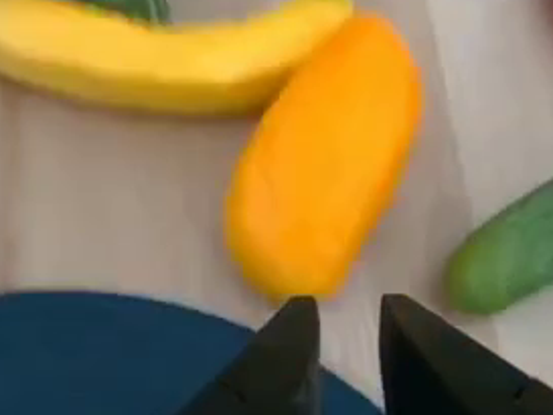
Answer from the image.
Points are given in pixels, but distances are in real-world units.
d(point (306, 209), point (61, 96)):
4.7 in
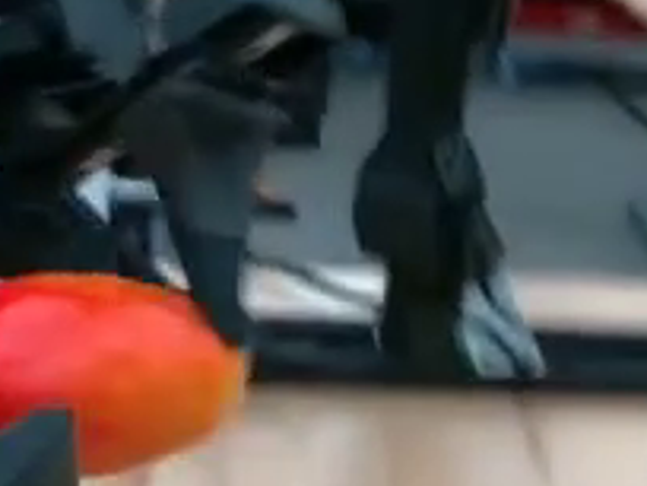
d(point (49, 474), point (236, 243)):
8.8 in
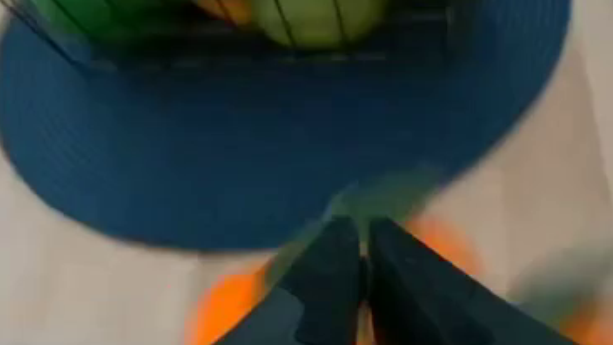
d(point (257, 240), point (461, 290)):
7.6 in
